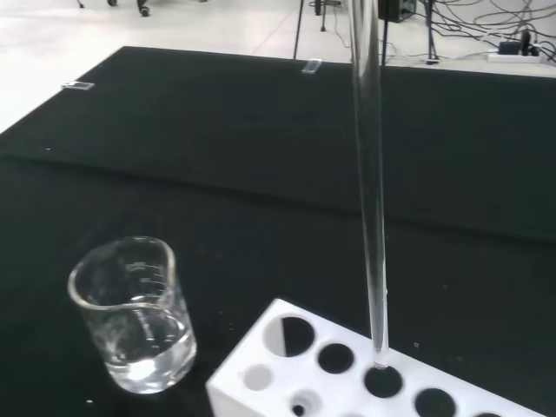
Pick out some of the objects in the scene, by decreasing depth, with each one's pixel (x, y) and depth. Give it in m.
- white power strip: [494, 57]; 2.523 m
- clear glass beaker: [127, 292]; 0.404 m

